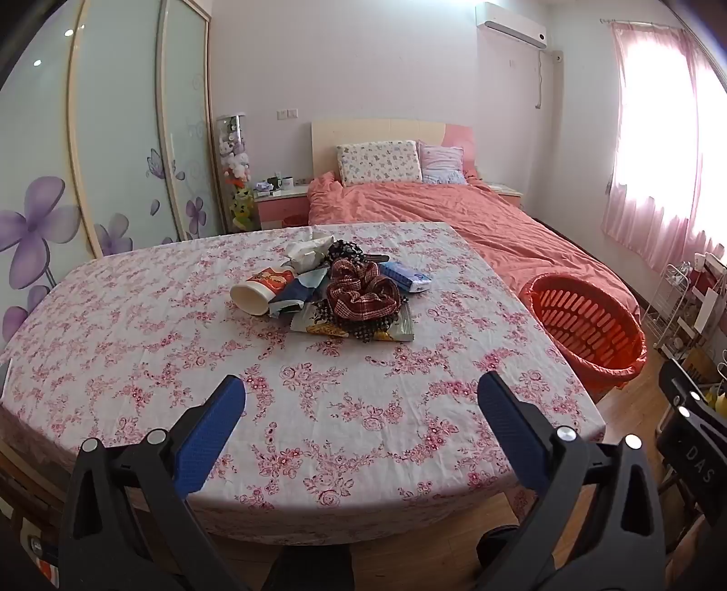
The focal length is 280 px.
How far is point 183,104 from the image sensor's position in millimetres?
1314

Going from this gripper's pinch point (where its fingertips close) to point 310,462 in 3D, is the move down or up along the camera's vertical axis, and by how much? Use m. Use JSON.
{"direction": "down", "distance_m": 0.106}

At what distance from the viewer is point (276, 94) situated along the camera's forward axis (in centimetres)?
182.1

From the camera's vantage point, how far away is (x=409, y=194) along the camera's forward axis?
1877 mm

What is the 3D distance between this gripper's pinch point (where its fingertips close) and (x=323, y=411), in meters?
0.147

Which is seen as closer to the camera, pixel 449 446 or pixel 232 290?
pixel 449 446

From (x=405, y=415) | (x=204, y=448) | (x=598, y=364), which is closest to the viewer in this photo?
(x=204, y=448)

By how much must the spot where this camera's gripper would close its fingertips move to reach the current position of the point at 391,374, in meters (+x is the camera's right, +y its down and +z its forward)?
(0.032, 0.047, 0.159)

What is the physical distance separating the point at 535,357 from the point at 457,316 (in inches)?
4.82

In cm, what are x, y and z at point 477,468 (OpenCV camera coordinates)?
(10.0, 14.9, 19.5)

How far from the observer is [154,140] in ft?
3.599

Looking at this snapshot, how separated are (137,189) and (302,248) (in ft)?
4.464

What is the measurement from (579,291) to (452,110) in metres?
2.423

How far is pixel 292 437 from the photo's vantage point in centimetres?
22.6

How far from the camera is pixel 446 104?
207.4 centimetres

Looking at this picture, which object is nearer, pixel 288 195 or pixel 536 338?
pixel 536 338

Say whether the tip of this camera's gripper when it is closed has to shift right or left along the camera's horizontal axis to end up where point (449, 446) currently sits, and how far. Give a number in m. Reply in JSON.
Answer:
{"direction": "right", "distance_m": 0.078}

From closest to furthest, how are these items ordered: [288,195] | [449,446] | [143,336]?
[449,446] → [143,336] → [288,195]

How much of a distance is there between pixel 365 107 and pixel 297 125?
0.609m

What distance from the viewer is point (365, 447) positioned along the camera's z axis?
0.220 m

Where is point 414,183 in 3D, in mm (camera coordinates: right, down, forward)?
(414, -897, 2076)

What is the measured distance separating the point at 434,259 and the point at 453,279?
7.3 centimetres

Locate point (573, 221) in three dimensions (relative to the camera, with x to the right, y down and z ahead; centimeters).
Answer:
(225.8, -81.2, 229.5)

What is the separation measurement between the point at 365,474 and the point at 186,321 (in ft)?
1.068

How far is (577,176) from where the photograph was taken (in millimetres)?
2090

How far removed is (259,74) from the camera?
1680mm

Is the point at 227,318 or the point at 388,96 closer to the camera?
the point at 227,318
